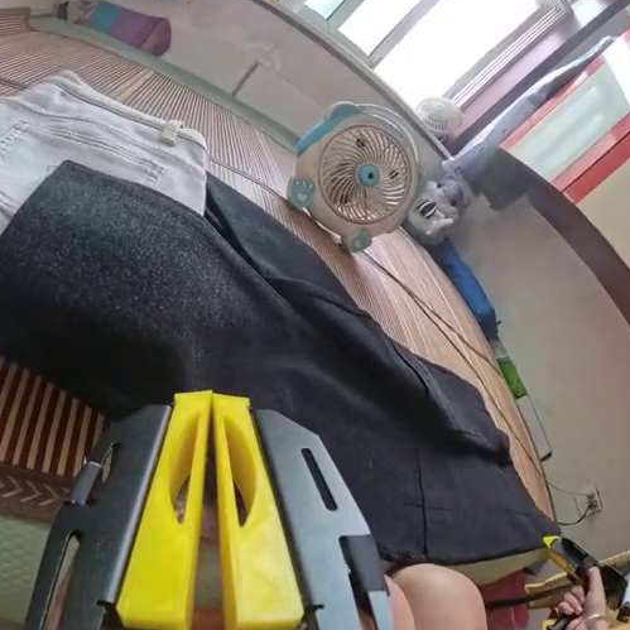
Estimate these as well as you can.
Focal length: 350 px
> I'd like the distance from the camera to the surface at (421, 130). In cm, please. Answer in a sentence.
The surface at (421, 130) appears at a camera distance of 200.1 cm.
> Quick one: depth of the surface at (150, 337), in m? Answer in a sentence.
From the lens, the surface at (150, 337) is about 0.225 m away.
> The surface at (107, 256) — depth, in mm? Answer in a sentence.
The surface at (107, 256) appears at a camera distance of 219 mm.
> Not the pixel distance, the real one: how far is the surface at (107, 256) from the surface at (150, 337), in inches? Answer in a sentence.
A straight line from the surface at (107, 256) to the surface at (150, 337) would be 2.6 in long.
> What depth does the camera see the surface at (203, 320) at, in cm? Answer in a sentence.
The distance between the lens and the surface at (203, 320) is 28.5 cm.
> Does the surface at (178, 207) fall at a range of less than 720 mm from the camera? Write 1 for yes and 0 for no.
1
